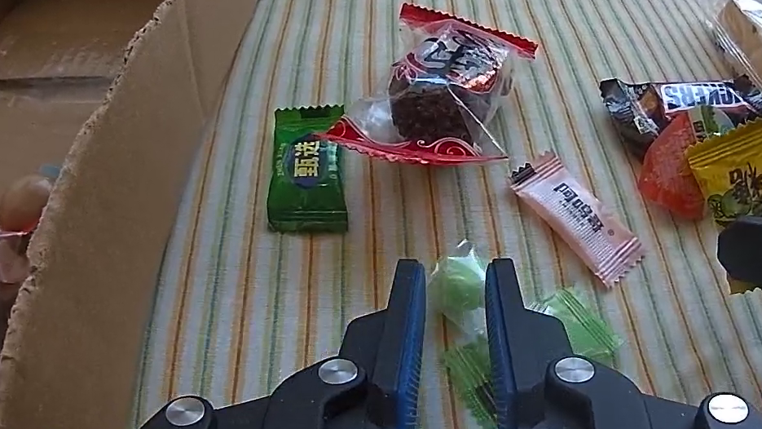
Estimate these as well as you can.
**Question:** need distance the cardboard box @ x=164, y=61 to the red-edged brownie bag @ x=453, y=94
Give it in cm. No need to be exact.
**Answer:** 8 cm.

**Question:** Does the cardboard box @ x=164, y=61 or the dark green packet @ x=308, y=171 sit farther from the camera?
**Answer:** The dark green packet.

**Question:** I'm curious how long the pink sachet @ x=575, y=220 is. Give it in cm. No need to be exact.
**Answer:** 5 cm.

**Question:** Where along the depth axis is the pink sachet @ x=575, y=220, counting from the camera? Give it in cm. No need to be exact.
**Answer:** 15 cm.

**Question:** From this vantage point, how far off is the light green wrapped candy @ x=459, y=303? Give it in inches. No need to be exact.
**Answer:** 5 in.

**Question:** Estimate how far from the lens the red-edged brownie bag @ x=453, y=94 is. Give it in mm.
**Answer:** 143 mm.

